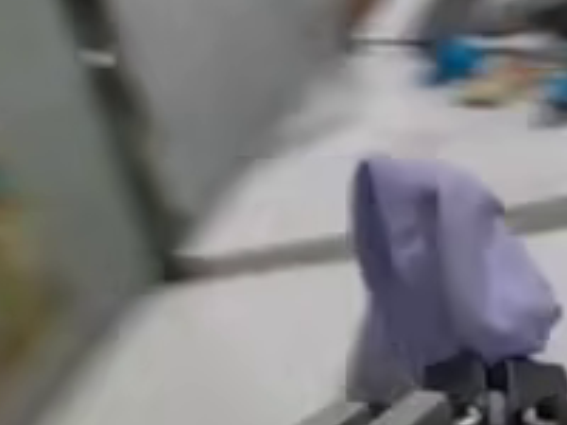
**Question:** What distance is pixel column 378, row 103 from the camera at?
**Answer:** 99.5 centimeters

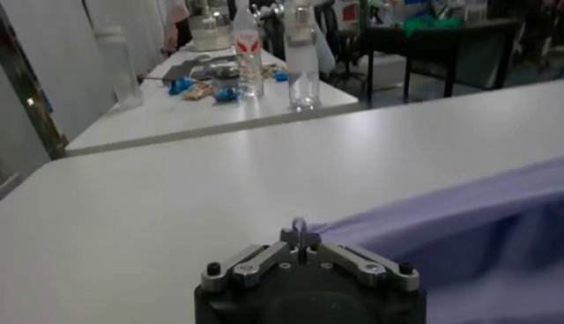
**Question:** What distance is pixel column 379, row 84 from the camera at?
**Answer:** 363.6 centimeters

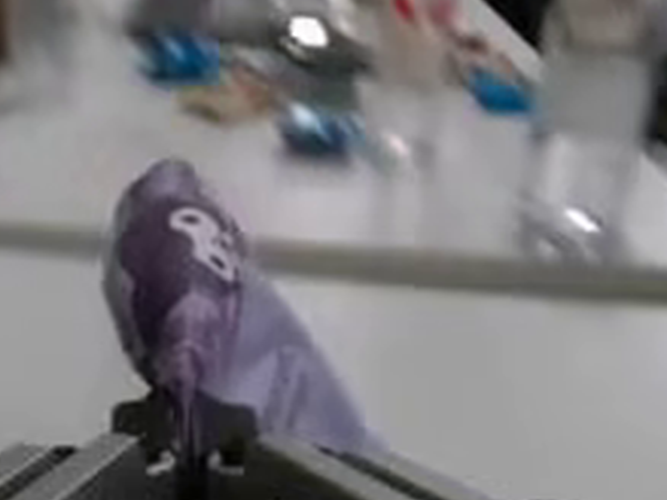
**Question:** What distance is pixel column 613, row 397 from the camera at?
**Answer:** 55.1 centimeters

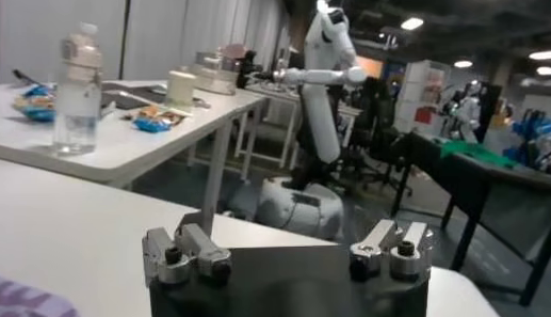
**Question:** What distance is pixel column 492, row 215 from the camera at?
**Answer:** 230.3 centimeters

